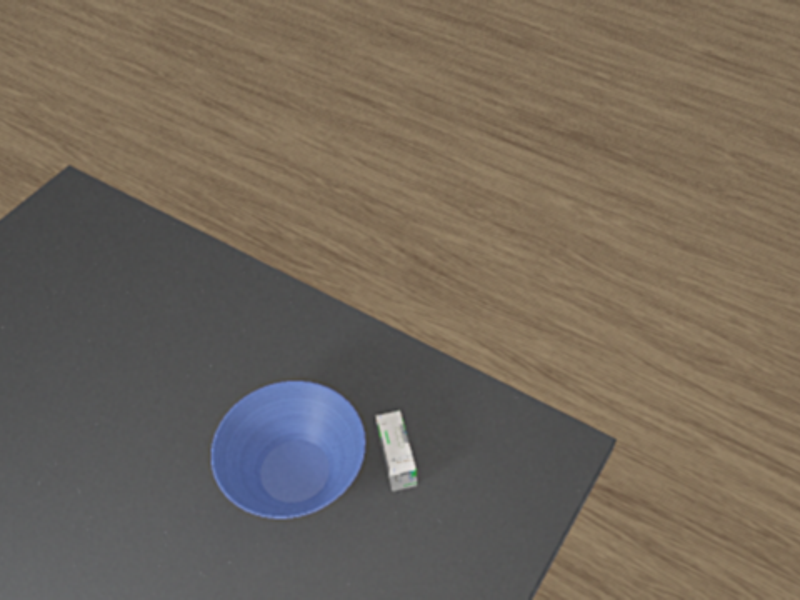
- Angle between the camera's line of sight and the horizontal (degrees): 52 deg
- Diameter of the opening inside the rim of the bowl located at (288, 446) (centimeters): 14.3 centimetres
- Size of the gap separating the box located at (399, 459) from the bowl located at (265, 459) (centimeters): 2.7 centimetres
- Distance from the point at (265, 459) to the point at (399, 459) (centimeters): 14.0 centimetres
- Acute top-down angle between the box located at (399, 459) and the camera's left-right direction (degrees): 77 deg
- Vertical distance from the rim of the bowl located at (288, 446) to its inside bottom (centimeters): 5.1 centimetres
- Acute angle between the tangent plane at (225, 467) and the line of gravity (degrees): 35 deg
